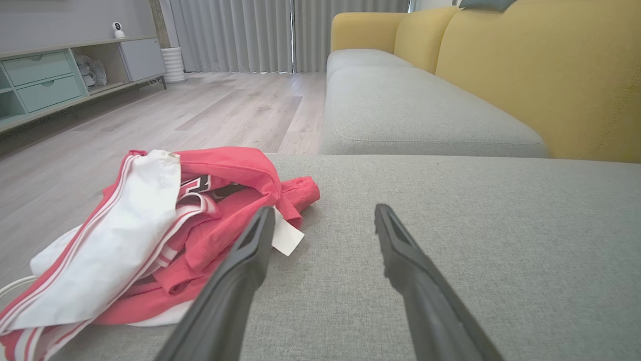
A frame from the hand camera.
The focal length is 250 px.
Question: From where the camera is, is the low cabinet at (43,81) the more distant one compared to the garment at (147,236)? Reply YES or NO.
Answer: YES.

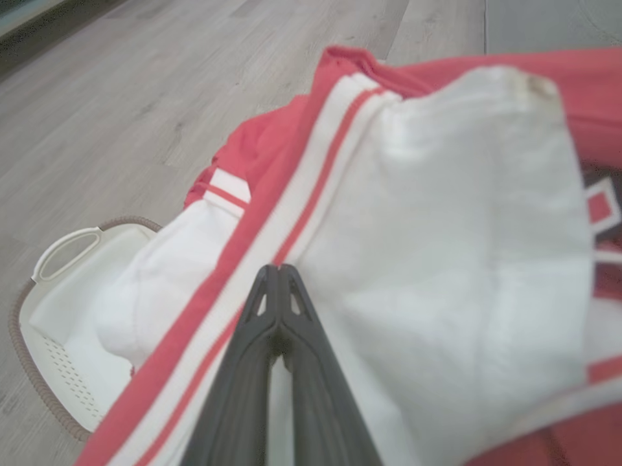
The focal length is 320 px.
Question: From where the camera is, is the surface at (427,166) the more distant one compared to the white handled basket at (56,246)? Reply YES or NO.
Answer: NO.

